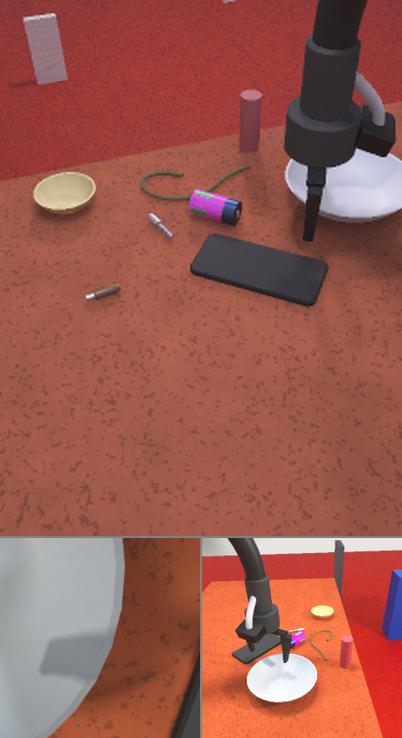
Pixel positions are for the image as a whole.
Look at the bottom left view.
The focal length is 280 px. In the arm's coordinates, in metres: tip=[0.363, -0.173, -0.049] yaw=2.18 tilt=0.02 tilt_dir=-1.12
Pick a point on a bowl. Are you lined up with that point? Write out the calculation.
Bowl: at (6, 626)
Going straight down, the gripper lands at: (90, 662)
Gap right in the image ≈ -0.040 m
Gap up in the image ≈ 0.021 m
Image right, in the arm's axes = (cos(yaw), sin(yaw)) = (cos(2.18), sin(2.18)) = (-0.572, 0.820)
Image up, in the arm's axes = (-sin(yaw), cos(yaw)) = (-0.820, -0.572)
Move = gap right * image right + gap up * image up = -0.040 * (-0.572, 0.820) + 0.021 * (-0.820, -0.572) = (0.006, -0.045) m
Target = tip + move = (0.363, -0.173) + (0.006, -0.045) = (0.369, -0.218) m
Length of the move = sqrt(0.006^2 + (-0.045)^2) = 0.045 m
Lined up (within 0.02 m)? 0.045 >= 0.02, so no
